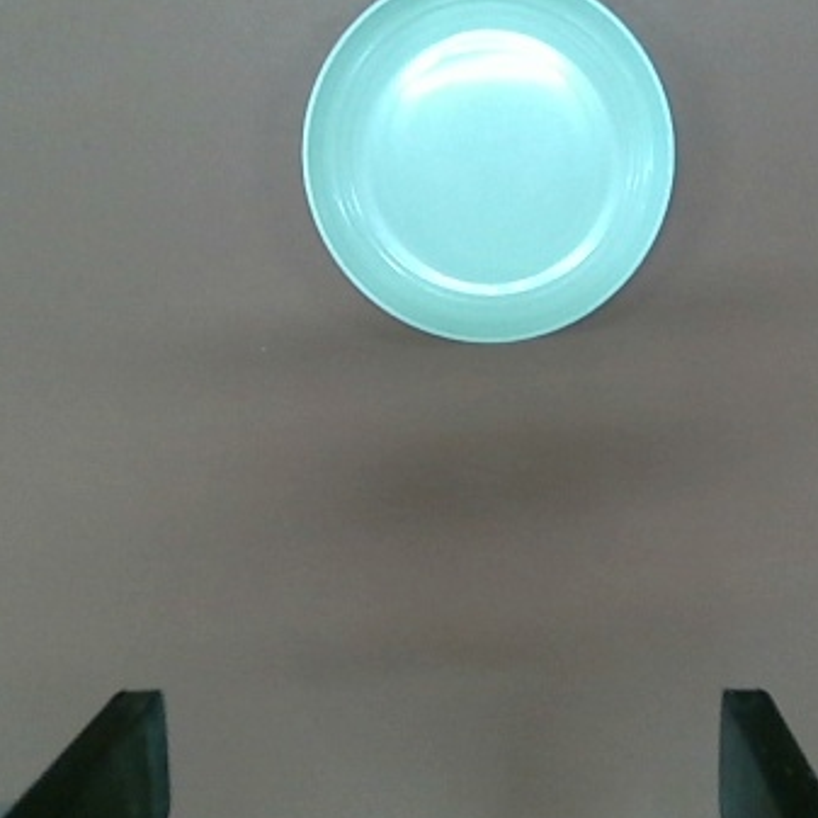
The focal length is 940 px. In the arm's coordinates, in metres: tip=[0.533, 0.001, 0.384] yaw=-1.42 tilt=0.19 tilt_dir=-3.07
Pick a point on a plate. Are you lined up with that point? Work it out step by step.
Plate: pixel (489, 139)
Spot straight below the gripper: (496, 279)
Offset right in the picture ~ -0.002 m
Offset up in the picture ~ 0.077 m
Picture right, in the arm's axes = (cos(yaw), sin(yaw)) = (cos(-1.42), sin(-1.42)) = (0.150, -0.989)
Picture up, in the arm's axes = (-sin(yaw), cos(yaw)) = (0.989, 0.150)
Move = offset right * picture right + offset up * picture up = -0.002 * (0.150, -0.989) + 0.077 * (0.989, 0.150) = (0.076, 0.014) m
Target = tip + move = (0.533, 0.001) + (0.076, 0.014) = (0.609, 0.015) m
Distance to move = sqrt(0.076**2 + 0.014**2) = 0.077 m
Lined up (within 0.02 m)? 0.077 >= 0.02, so no
